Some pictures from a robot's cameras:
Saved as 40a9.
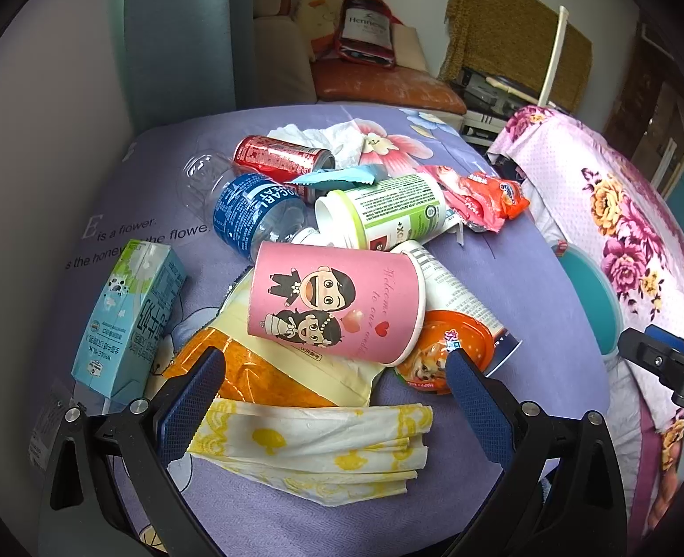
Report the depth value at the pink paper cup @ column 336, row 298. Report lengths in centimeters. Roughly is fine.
13
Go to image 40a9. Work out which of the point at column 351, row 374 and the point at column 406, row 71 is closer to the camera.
point at column 351, row 374
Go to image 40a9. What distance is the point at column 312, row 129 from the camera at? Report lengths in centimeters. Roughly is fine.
34
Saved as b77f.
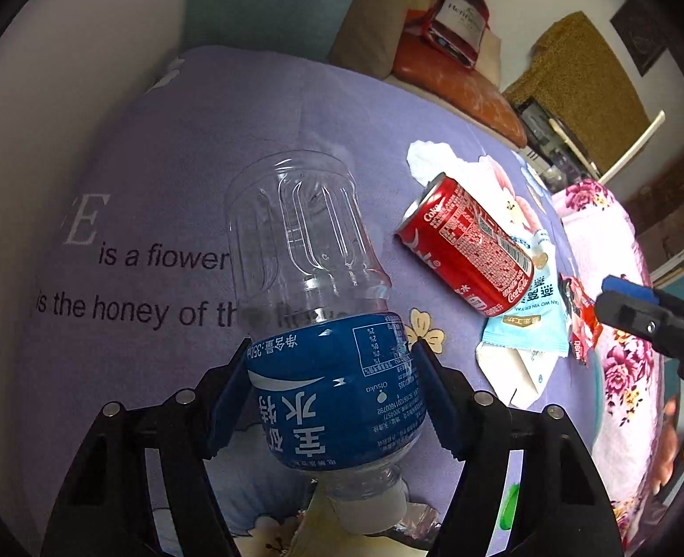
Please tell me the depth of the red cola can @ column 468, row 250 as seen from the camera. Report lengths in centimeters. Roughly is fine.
15
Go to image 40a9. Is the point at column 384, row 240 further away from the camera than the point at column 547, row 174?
no
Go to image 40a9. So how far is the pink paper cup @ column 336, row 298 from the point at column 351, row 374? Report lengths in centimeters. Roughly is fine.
6
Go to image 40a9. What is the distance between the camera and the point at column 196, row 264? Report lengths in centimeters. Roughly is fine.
21
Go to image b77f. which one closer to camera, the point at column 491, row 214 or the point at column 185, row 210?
point at column 185, row 210
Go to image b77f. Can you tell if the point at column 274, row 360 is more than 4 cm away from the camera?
yes
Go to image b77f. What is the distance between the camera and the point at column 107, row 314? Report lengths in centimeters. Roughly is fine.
10
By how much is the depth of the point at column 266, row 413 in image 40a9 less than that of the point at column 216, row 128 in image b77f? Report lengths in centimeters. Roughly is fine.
5
